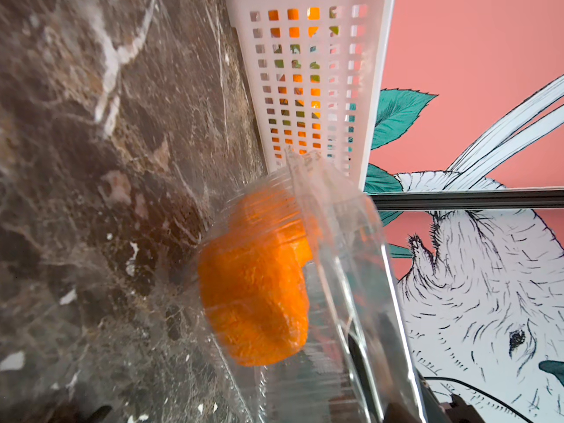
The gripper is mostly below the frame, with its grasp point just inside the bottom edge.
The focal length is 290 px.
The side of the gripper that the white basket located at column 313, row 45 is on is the right.
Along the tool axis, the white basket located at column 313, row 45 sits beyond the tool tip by 18.3cm.
